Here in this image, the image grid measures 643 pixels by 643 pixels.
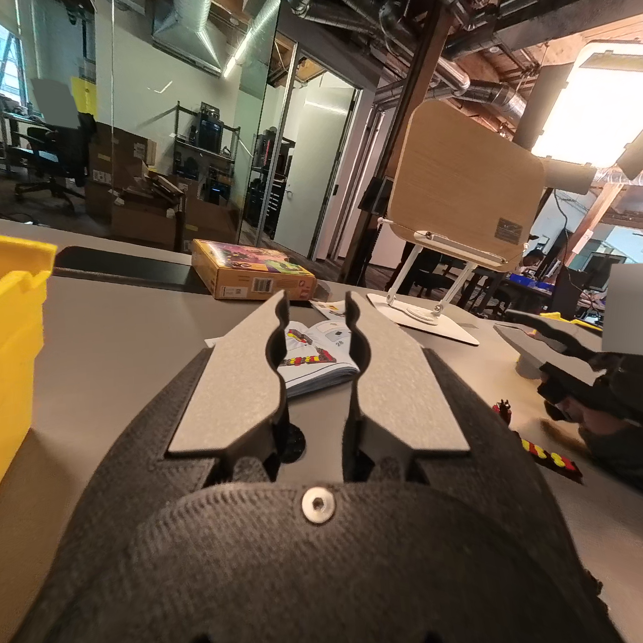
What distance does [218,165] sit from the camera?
14.555 feet

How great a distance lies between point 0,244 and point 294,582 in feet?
0.536

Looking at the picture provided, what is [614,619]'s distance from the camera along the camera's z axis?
0.510 feet

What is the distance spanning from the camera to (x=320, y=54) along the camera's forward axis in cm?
319.8

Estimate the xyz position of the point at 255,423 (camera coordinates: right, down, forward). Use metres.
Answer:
(-0.017, 0.026, 0.069)

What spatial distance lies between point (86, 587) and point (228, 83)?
19.842ft

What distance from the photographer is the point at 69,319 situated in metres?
0.239

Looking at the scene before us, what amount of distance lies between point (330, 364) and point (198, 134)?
543.4cm

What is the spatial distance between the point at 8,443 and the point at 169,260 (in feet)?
1.232

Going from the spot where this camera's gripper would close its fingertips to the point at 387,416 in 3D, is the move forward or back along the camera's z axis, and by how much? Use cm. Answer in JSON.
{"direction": "back", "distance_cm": 8.1}

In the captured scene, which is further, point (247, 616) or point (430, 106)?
point (430, 106)

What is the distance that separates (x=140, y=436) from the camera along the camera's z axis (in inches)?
2.59

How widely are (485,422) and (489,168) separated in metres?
0.618

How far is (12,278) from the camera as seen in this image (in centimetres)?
9.7

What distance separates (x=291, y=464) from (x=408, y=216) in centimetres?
44.8

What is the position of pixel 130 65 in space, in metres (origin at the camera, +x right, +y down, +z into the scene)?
(-2.772, -3.710, 3.914)

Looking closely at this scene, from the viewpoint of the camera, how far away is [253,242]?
4.306 m

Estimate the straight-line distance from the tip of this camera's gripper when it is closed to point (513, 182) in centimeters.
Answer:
61.1

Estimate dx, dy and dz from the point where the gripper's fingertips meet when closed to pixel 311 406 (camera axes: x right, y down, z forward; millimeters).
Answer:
(-9, 90, 84)

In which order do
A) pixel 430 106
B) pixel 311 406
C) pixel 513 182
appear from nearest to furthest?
pixel 311 406 < pixel 430 106 < pixel 513 182

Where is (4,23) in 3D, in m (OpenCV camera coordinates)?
(-4.142, -3.892, 3.521)

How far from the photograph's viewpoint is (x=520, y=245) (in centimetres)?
57.7

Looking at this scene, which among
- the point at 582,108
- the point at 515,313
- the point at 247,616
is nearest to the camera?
the point at 247,616

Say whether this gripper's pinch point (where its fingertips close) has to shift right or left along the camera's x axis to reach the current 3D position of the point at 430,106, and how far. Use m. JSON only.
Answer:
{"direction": "right", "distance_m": 0.185}

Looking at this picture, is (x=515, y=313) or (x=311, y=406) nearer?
(x=311, y=406)

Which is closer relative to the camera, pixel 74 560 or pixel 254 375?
pixel 74 560

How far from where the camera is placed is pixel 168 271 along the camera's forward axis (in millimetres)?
400
